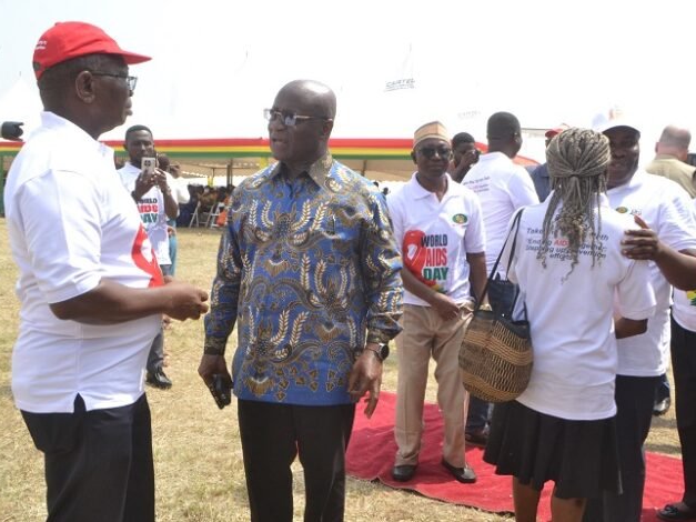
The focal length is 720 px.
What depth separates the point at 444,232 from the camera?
420cm

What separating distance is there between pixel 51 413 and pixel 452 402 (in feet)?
8.81

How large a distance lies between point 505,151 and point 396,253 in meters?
2.78

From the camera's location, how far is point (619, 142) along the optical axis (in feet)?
9.87

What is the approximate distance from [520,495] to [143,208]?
3.88 meters

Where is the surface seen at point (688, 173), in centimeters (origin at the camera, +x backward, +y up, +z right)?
(-526, 65, 252)

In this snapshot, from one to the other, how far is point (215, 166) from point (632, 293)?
22.5m

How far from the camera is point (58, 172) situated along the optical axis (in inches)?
75.9

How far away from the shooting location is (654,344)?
2.91 metres

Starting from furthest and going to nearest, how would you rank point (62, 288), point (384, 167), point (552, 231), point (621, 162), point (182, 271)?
point (384, 167), point (182, 271), point (621, 162), point (552, 231), point (62, 288)

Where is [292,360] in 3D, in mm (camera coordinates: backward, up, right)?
(-2518, -345, -192)

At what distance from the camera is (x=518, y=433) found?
2.67 meters

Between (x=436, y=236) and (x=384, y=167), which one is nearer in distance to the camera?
(x=436, y=236)

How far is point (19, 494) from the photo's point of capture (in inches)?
153

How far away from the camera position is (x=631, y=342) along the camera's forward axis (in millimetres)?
2896

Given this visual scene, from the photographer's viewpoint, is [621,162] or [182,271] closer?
[621,162]

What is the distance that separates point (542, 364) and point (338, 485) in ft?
2.82

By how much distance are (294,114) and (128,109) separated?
0.56 meters

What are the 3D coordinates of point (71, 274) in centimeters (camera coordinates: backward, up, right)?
(-190, -4, -71)

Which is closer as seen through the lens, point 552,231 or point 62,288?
point 62,288

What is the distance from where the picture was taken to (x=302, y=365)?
2.52 meters

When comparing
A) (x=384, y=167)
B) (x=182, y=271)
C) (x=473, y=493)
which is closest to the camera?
(x=473, y=493)

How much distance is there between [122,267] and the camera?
2.10 meters
